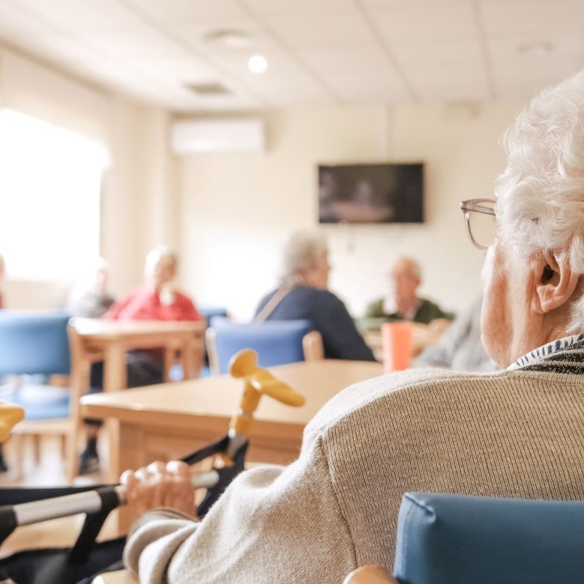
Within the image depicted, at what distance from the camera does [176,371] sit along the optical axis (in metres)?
4.42

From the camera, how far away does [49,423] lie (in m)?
3.14

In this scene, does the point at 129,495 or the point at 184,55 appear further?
the point at 184,55

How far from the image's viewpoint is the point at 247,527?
2.19 feet

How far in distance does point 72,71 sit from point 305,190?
2.21 m

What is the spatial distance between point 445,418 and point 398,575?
15cm

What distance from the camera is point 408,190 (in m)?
6.49

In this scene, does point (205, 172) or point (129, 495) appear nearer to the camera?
point (129, 495)

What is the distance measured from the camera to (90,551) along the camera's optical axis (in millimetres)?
1043

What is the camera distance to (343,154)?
22.2 ft

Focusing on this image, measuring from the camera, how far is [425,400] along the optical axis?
58 cm

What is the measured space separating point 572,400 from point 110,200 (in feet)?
20.7

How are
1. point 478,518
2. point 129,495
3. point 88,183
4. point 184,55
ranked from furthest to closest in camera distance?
1. point 88,183
2. point 184,55
3. point 129,495
4. point 478,518

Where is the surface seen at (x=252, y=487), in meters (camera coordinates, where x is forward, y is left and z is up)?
(0.70, 0.04, -0.18)

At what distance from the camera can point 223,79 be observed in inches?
231

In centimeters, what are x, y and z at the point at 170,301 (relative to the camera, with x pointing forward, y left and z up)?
(478, 76, -6)

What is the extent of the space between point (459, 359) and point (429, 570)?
218 centimetres

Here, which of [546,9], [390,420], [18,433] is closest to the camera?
[390,420]

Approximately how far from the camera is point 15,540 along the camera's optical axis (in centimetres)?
280

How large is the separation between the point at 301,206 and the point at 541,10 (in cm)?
303

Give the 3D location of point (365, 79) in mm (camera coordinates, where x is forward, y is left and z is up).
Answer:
(5832, -568, 1630)

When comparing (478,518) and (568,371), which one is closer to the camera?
(478,518)

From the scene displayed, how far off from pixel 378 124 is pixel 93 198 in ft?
8.33
